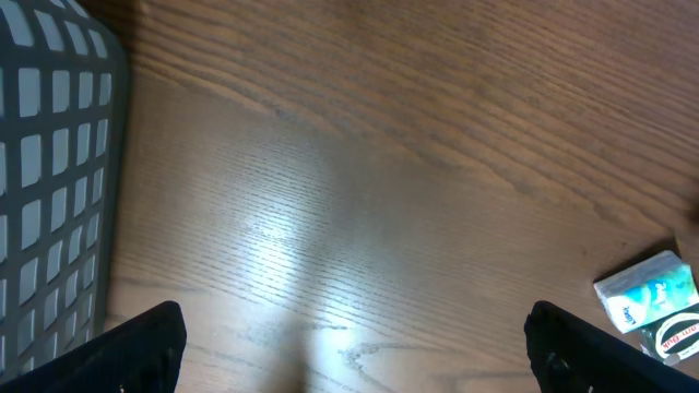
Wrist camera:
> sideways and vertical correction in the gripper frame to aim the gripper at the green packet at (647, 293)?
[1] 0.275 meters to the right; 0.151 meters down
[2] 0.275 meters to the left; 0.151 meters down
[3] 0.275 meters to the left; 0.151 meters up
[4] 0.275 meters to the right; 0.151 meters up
1
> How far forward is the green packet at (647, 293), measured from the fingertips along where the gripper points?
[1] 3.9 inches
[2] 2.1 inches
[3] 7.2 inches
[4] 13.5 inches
3
